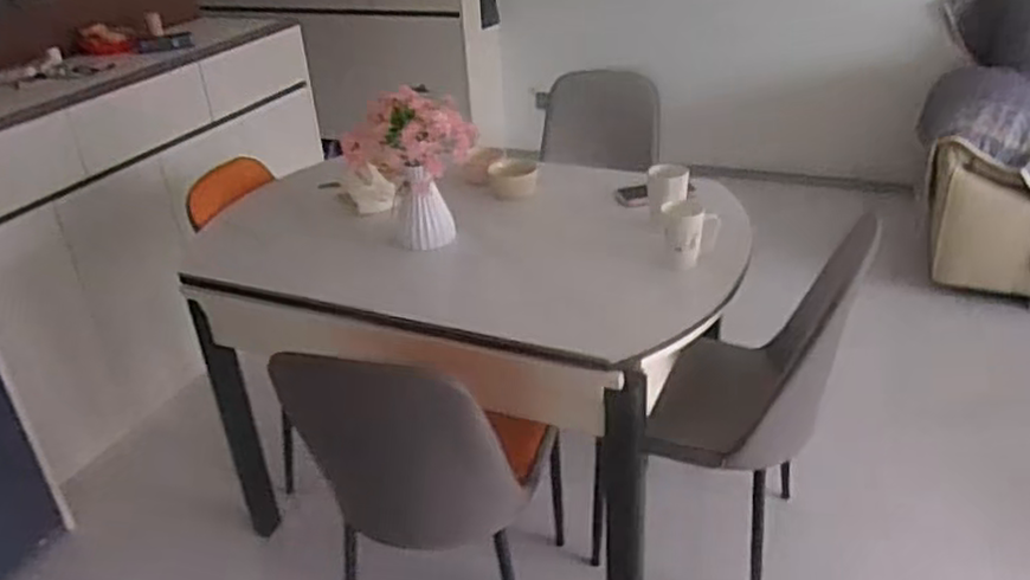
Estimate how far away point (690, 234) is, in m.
1.47
